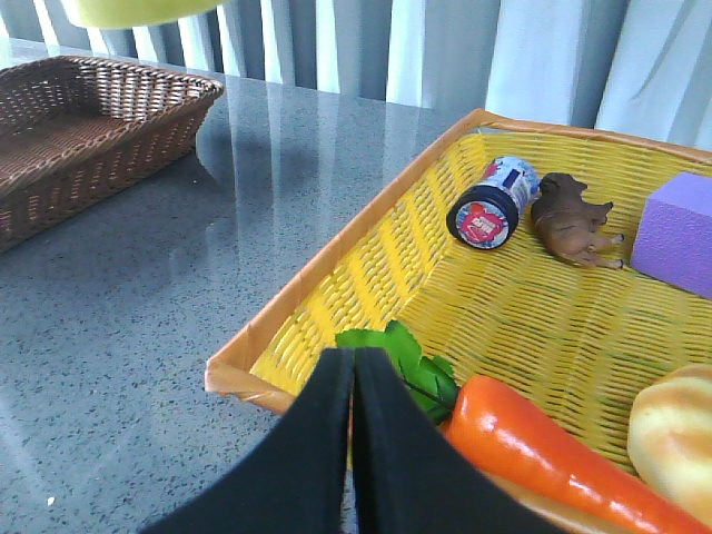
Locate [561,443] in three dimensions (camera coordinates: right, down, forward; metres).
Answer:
(0.086, 0.078, 0.228)

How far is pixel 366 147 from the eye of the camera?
1.993 ft

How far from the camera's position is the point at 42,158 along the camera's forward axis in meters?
0.559

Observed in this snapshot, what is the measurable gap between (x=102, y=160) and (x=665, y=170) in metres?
0.456

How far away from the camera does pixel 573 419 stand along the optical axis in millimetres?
293

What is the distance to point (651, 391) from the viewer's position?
27.1 cm

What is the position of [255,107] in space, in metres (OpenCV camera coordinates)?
(-0.124, -0.187, 0.702)

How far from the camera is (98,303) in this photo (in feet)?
1.238

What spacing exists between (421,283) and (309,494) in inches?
12.82

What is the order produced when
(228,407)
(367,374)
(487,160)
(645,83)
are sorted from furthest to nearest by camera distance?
(645,83), (487,160), (228,407), (367,374)

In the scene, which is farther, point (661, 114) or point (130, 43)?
point (130, 43)

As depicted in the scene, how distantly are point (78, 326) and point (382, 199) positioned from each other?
0.213m

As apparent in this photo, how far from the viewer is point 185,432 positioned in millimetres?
291

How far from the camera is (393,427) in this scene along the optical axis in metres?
0.081

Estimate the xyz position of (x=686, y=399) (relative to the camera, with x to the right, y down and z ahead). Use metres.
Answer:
(0.154, 0.067, 0.254)

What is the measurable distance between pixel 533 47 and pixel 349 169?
0.261 metres

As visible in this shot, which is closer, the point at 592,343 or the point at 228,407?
the point at 228,407

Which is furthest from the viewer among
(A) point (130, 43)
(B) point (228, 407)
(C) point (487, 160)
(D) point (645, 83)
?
(A) point (130, 43)

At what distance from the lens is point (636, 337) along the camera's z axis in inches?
13.60

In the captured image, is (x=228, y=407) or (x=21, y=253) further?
(x=21, y=253)

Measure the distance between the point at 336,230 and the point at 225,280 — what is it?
0.109 metres

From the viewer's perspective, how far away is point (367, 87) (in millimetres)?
761

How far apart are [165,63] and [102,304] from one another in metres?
0.627
